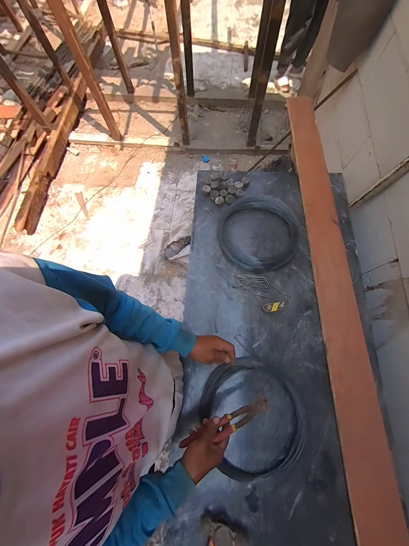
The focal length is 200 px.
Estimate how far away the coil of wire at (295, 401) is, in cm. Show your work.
Edge pixels: (251, 357), (251, 481)
Physical size ~ 35.7 cm
Size in the image = 481 - 357 = 124 px
Depth = focal length * physical size / size in the image = 200 * 35.7 / 124 = 57.6 cm
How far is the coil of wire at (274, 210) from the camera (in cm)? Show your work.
Edge pixels: (216, 234), (298, 234)
Physical size ~ 30.0 cm
Size in the image = 298 - 216 = 82 px
Depth = focal length * physical size / size in the image = 200 * 30.0 / 82 = 73.2 cm
